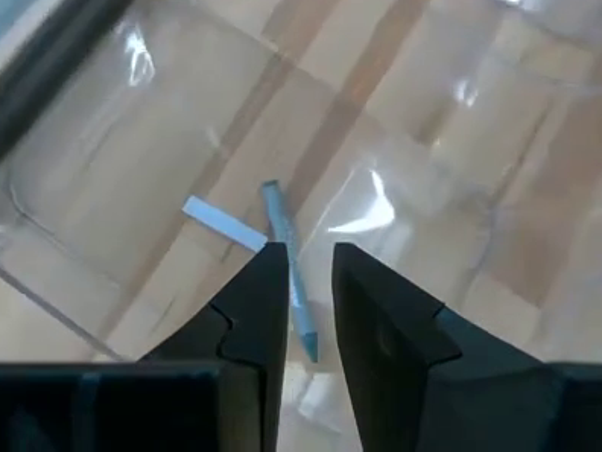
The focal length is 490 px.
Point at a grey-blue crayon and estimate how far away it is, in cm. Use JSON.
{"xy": [274, 198], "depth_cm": 25.2}
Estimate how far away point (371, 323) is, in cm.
7.8
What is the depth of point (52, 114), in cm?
25.3
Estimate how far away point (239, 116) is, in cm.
26.1
